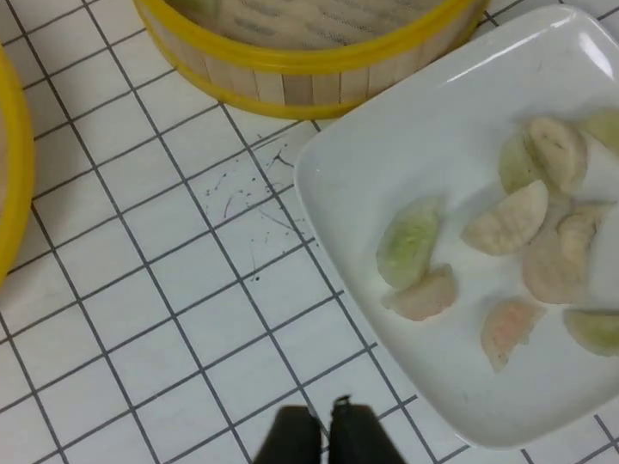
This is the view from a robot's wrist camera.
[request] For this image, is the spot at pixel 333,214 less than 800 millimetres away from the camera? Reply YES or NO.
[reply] YES
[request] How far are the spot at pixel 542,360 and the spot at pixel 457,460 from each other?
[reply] 79 millimetres
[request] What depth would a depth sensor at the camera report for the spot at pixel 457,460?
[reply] 450 millimetres
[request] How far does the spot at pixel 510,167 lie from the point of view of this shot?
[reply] 485 millimetres
